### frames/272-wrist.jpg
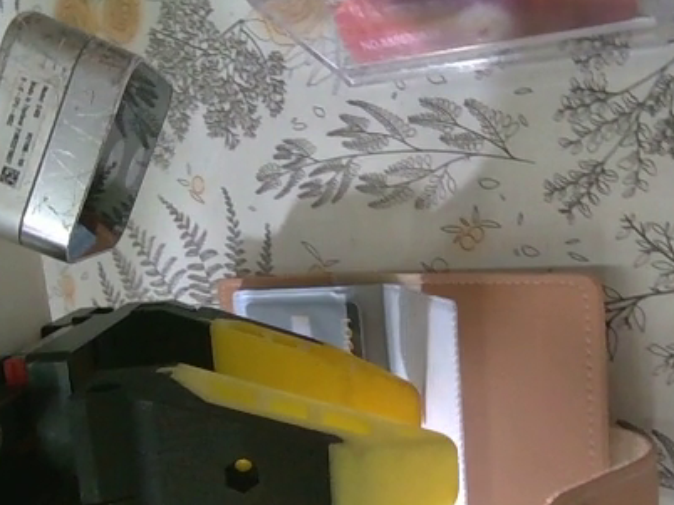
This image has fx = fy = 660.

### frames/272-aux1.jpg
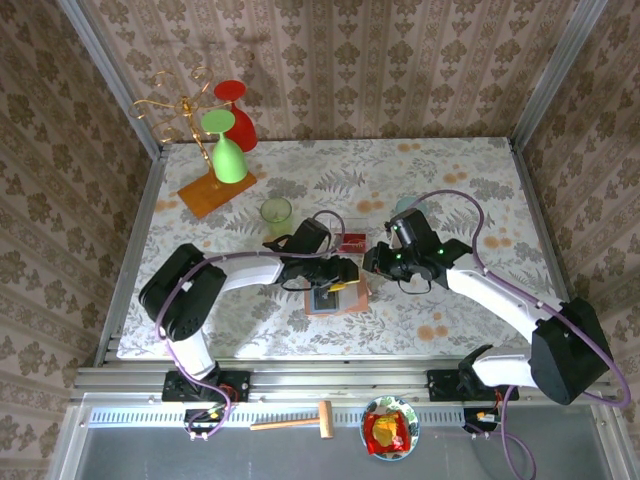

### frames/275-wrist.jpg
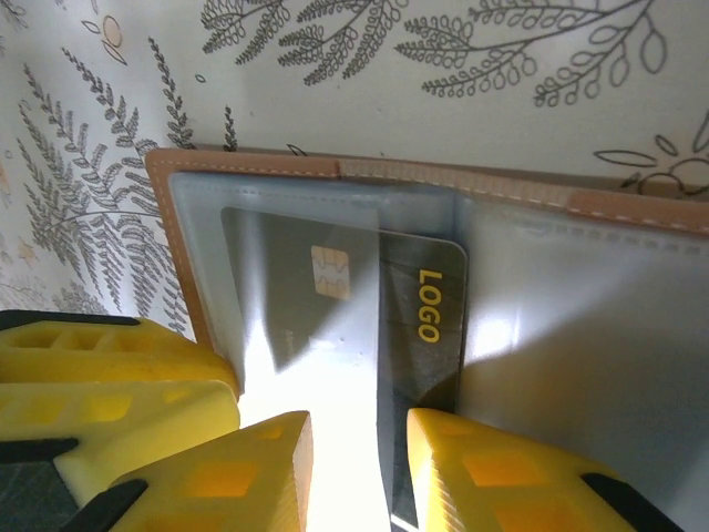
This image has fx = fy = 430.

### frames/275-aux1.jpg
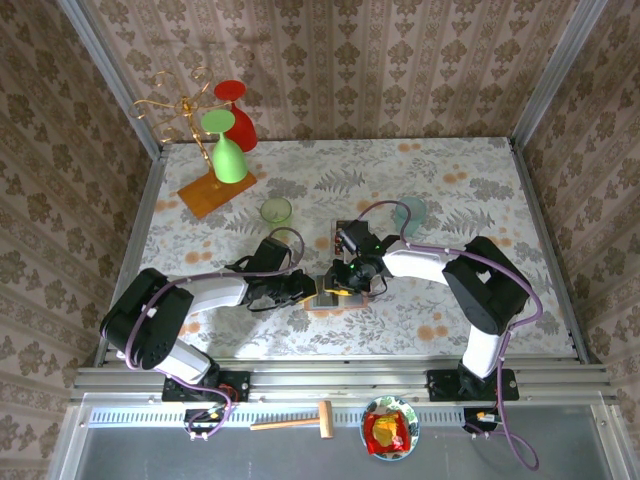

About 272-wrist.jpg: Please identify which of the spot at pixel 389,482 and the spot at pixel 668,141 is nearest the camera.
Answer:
spot at pixel 389,482
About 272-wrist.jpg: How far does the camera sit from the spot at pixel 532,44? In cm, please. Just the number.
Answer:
18.4
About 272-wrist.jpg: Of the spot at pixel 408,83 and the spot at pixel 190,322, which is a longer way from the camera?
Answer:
spot at pixel 408,83
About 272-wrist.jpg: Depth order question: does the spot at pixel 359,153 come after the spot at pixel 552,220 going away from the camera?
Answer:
Yep.
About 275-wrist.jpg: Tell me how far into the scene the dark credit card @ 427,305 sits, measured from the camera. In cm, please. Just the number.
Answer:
8.2
